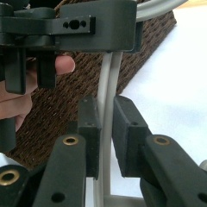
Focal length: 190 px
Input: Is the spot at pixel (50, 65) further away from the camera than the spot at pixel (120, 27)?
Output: Yes.
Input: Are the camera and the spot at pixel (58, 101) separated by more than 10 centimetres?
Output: Yes.
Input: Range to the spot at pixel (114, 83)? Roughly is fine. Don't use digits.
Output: Nine centimetres.
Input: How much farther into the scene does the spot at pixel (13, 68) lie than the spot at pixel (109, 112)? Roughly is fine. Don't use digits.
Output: Four centimetres.
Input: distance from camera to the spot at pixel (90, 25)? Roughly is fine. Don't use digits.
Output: Ten centimetres.
